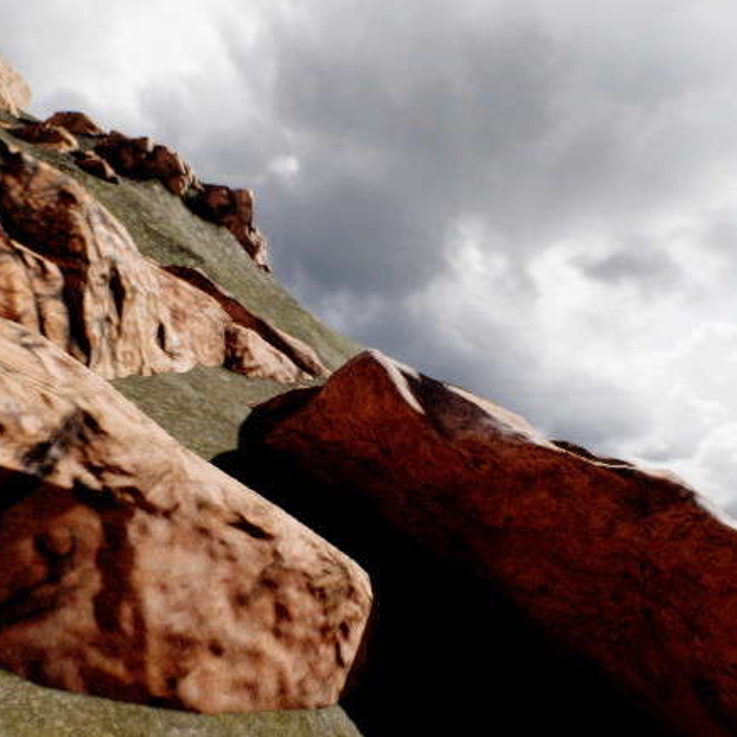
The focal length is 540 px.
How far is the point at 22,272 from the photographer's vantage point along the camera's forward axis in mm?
17140

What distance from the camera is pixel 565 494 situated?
53.1 feet

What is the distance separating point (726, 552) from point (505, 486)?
597 cm

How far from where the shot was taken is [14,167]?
63.6 ft

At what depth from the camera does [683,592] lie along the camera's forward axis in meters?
14.3

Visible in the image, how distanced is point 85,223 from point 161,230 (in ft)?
125

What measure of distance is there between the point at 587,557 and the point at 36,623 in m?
14.5

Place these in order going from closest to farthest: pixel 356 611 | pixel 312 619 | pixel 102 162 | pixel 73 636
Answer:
pixel 73 636 → pixel 312 619 → pixel 356 611 → pixel 102 162

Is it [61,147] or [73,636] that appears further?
[61,147]

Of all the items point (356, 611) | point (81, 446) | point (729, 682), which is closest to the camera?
point (81, 446)

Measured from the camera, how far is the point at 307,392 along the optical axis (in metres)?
24.2

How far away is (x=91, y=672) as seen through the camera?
303 inches

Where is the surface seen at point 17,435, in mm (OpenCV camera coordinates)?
(-5518, 1085, 8256)

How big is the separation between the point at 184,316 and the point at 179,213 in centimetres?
4275

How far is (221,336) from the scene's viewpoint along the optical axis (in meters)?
31.1

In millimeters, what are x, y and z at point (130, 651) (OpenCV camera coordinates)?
(-3835, 4570, 8109)

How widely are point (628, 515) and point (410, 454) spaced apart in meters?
7.11

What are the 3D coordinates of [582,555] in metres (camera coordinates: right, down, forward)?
(6.54, 5.79, 16.15)

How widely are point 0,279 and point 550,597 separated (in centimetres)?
1982

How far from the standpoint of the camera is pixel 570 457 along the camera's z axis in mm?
15978

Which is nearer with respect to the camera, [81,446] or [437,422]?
[81,446]

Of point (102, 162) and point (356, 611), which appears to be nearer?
point (356, 611)

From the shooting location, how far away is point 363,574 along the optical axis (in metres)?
12.5
